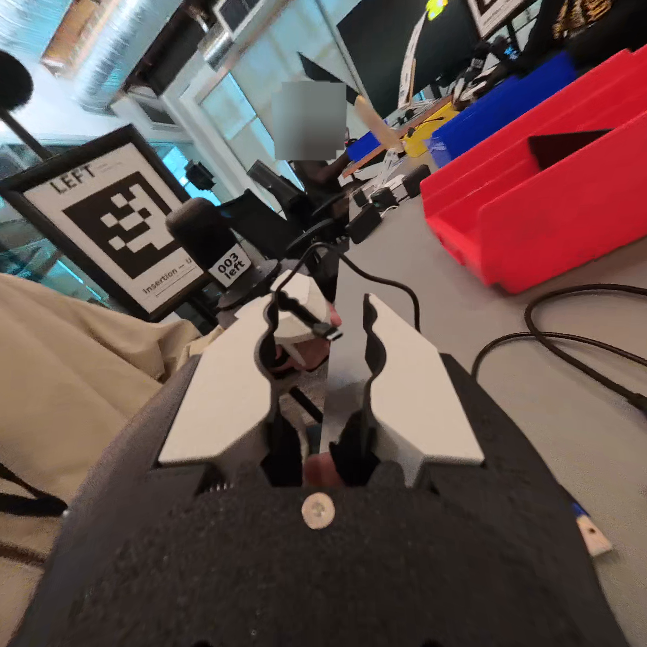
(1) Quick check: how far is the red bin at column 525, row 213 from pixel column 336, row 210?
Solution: Just about 1.984 m.
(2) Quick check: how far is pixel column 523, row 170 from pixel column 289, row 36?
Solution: Just about 5.356 m.
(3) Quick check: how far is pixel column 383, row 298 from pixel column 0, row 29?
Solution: Just about 3.476 m.
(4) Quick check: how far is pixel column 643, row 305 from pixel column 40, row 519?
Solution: Just about 0.508 m.
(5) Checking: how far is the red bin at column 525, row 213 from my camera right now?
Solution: Somewhere near 0.219 m.
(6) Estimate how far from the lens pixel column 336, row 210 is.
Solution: Depth: 2.048 m.
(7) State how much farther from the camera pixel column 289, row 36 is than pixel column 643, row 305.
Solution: My estimate is 3.732 m.
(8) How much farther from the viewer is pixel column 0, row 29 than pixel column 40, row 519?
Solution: The gap is 1.683 m.
